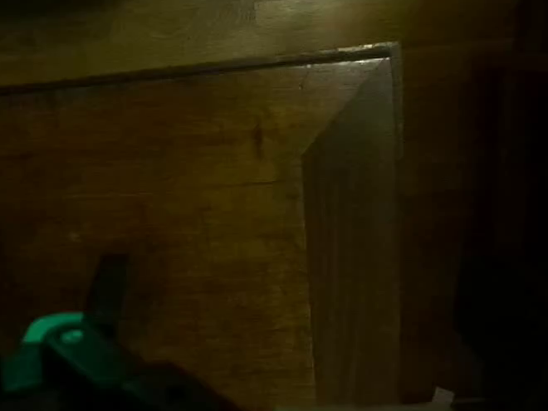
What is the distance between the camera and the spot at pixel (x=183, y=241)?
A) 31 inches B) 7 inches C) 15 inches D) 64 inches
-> C) 15 inches
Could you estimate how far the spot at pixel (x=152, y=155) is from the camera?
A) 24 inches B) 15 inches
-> B) 15 inches
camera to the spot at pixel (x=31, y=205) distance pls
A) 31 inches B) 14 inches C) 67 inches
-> B) 14 inches
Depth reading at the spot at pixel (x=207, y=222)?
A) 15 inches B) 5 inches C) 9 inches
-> A) 15 inches
